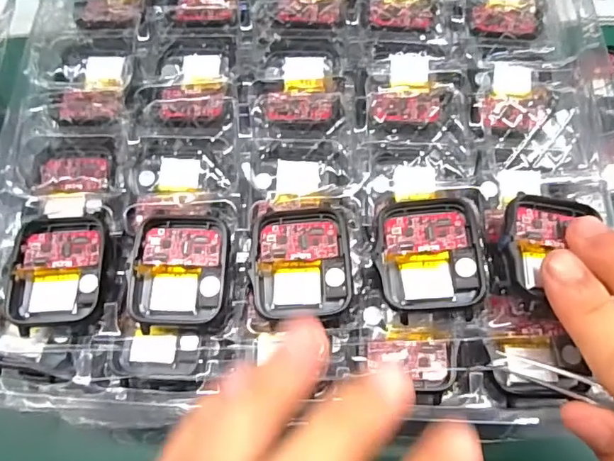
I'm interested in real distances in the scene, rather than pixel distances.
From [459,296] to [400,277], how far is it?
0.023m

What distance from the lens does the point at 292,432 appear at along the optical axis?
0.128m

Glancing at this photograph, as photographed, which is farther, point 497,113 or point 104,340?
point 497,113

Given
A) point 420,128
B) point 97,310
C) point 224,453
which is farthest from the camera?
point 420,128

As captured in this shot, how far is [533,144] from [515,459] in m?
0.166

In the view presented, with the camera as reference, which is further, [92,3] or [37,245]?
[92,3]

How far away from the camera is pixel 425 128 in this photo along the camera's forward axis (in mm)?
217

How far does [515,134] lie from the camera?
8.44 inches

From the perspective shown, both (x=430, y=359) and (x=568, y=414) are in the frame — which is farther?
(x=430, y=359)

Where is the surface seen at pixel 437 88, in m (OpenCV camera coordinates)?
(0.059, -0.064, 0.232)

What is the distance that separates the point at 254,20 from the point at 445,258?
0.474 feet

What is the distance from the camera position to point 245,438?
13.0 cm

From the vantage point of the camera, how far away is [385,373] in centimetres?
13.5

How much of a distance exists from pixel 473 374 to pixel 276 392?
0.089m

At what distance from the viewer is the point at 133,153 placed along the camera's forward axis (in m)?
0.225

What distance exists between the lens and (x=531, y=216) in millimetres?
199

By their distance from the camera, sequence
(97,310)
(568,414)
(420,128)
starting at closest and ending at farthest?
1. (568,414)
2. (97,310)
3. (420,128)

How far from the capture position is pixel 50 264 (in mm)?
204

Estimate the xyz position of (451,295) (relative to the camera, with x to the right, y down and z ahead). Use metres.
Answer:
(0.053, 0.024, 0.188)

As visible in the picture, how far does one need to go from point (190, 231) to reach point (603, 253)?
5.98 inches

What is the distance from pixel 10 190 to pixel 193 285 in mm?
86

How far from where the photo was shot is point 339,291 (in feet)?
0.634

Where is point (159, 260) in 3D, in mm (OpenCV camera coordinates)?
(-58, 12, 202)
